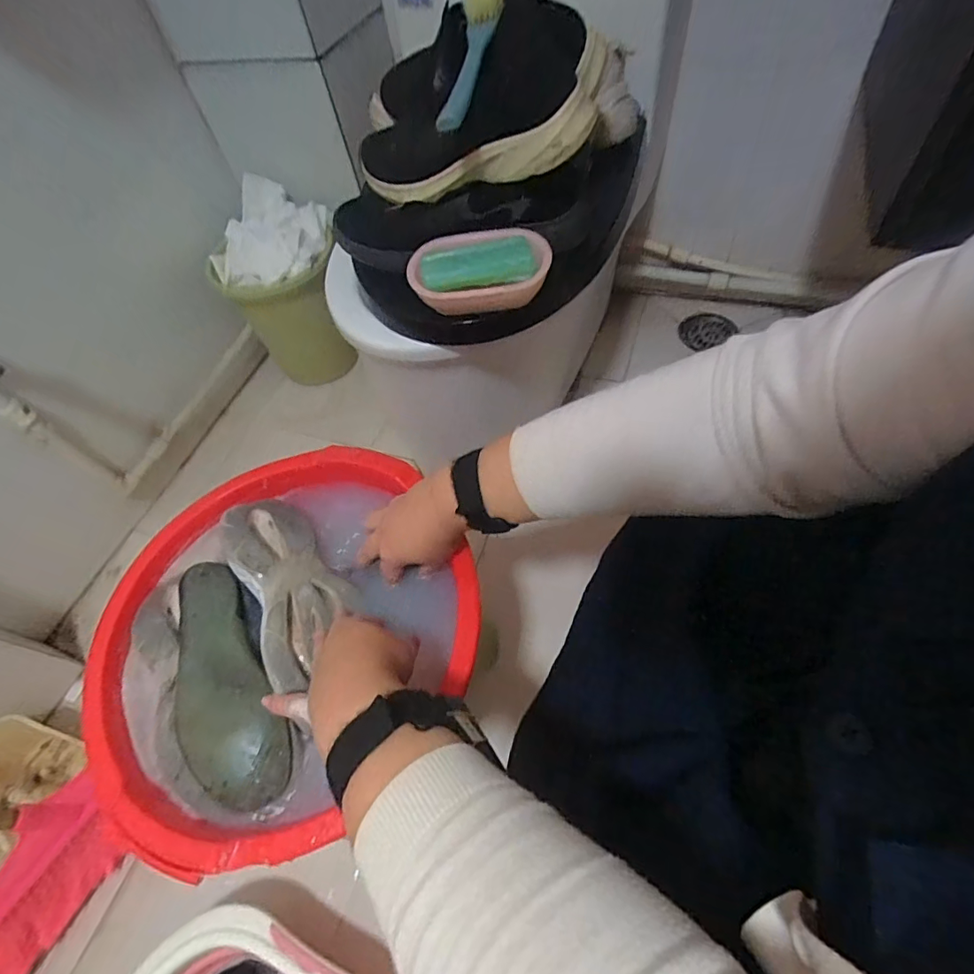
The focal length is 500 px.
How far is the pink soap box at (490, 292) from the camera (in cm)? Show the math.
Opposite edges: (406, 279), (552, 259)
Actual size ≈ 15.6 cm
Size in pixels = √((552 - 406)² + (279 - 259)²) = 147 px
Distance from the camera = focal length · actual size / size in pixels = 500 · 15.6 / 147 = 53.1 cm
